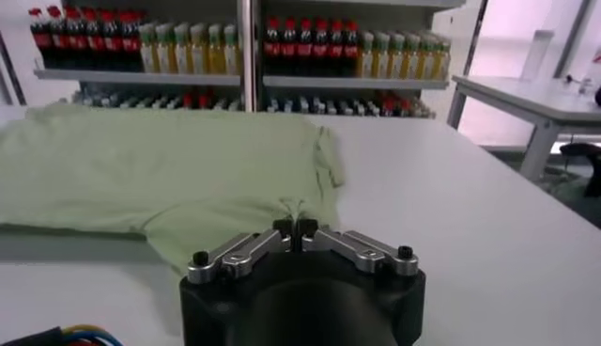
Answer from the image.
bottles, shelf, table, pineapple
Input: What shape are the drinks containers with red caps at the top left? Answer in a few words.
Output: Tall and narrow, tapering at the top
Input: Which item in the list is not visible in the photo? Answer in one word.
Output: Pineapple
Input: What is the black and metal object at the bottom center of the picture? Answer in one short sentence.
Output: It is a robot gripper.
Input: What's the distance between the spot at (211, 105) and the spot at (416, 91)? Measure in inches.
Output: 44.6 in
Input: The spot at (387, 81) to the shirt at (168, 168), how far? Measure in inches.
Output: 48.5 in
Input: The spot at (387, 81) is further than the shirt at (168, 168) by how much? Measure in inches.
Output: 39.5 in
